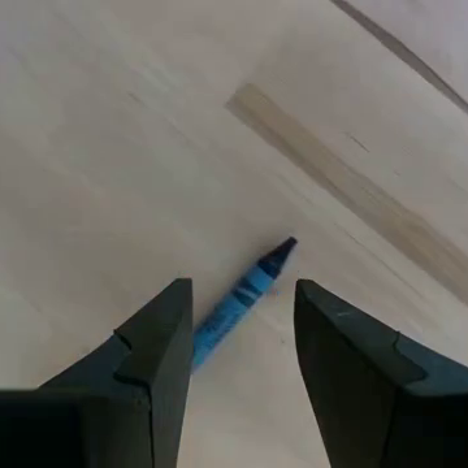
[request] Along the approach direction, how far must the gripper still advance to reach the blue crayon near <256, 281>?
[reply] Approx. 2.0 cm
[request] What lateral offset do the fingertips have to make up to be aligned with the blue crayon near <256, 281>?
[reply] Right 0.3 cm
